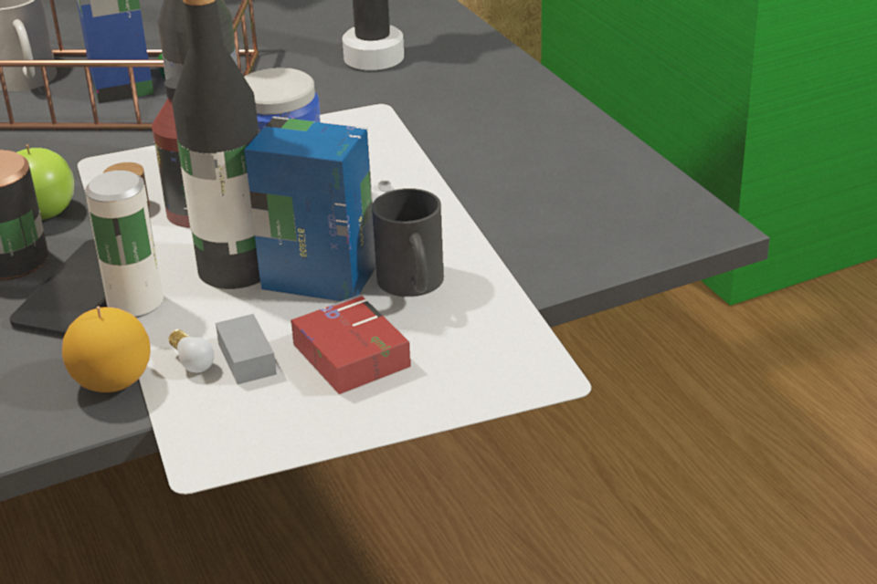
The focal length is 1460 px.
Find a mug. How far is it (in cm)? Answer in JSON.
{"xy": [408, 243], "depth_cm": 135.6}
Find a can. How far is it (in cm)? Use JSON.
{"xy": [124, 242], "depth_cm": 132.7}
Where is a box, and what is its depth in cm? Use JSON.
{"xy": [311, 208], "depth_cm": 133.7}
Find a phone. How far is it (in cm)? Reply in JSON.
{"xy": [64, 294], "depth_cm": 140.0}
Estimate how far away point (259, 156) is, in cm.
132.2
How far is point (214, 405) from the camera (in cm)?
126.1
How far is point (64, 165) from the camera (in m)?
1.517
